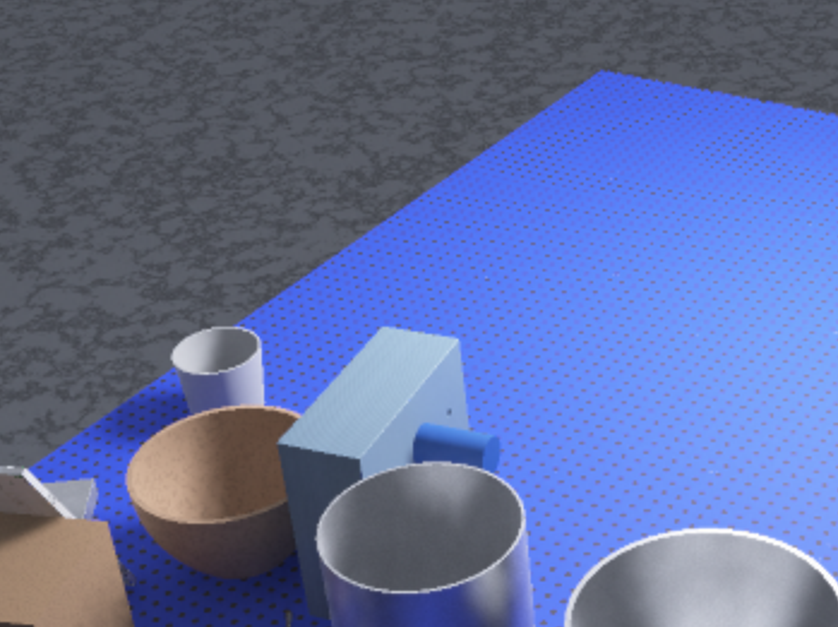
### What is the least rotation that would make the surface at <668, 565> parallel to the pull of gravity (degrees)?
Around 24°.

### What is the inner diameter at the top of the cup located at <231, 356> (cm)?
Around 7 centimetres.

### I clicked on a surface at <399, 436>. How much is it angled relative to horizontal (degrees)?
Around 89°.

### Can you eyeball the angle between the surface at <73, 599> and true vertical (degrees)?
Around 0°.

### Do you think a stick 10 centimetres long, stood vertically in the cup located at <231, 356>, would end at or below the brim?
No.

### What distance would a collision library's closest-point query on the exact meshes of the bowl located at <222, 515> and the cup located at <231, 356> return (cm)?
Around 8 centimetres.

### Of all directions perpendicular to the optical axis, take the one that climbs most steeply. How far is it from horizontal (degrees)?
Around 59°.

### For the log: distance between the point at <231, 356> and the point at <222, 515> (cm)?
Around 19 centimetres.

